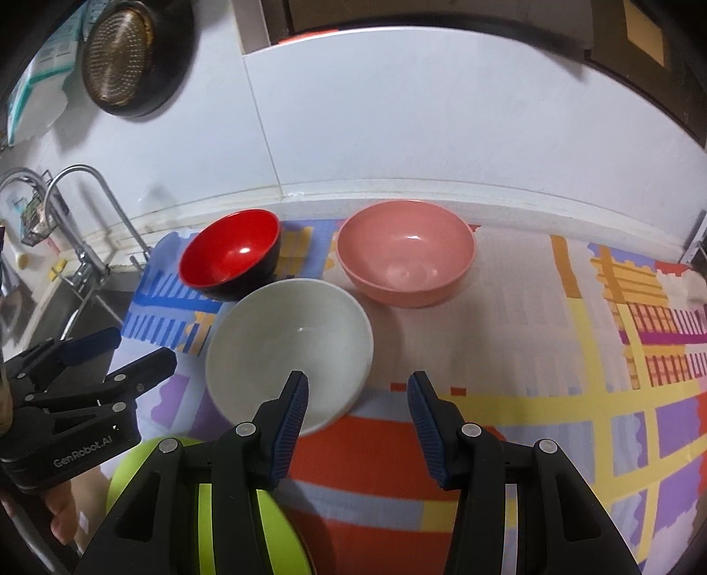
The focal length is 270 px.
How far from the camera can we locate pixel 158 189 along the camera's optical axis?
325 millimetres

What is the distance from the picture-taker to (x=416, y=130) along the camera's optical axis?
23.6 cm

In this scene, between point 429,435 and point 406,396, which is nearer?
point 429,435

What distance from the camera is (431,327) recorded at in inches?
9.17

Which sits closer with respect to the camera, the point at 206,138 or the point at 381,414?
the point at 381,414

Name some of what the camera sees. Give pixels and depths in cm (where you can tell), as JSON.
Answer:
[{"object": "desk", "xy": [508, 283], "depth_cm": 25.0}, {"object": "patterned mat", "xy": [553, 398], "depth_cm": 17.5}, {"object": "round metal strainer", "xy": [119, 53]}]

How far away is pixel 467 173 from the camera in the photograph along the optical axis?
26.4 centimetres

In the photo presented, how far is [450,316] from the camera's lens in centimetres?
23.7

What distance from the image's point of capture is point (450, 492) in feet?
0.490

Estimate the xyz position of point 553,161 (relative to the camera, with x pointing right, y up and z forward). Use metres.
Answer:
(0.222, 0.162, 0.217)

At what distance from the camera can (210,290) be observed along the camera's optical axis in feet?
0.711

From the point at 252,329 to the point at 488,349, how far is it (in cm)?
20.1

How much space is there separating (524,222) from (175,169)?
1.570 ft

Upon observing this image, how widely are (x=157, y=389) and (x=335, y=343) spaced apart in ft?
0.662

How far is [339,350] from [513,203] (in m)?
0.257

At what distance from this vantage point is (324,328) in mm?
224

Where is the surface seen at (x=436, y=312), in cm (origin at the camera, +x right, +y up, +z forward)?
(7.1, -0.8, 24.1)
